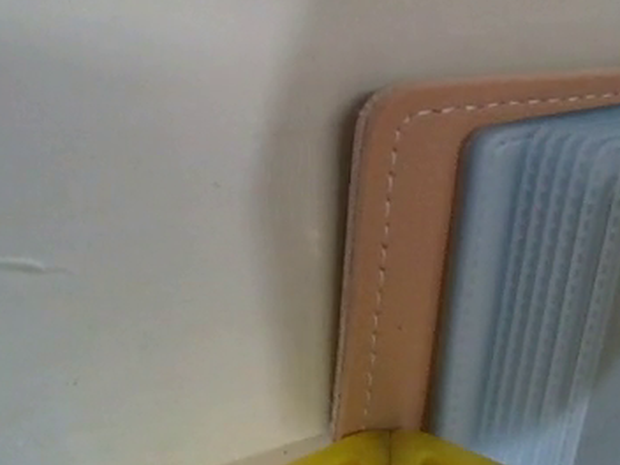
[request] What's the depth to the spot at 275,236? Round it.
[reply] 0.07 metres
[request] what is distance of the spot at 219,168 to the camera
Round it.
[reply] 0.07 metres
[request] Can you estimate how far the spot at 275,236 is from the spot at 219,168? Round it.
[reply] 0.01 metres
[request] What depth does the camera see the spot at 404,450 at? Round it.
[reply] 0.08 metres
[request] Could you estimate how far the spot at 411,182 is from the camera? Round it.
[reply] 0.07 metres
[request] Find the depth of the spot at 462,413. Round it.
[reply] 0.09 metres
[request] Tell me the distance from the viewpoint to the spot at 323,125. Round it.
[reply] 0.07 metres
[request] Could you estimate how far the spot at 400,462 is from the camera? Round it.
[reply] 0.08 metres
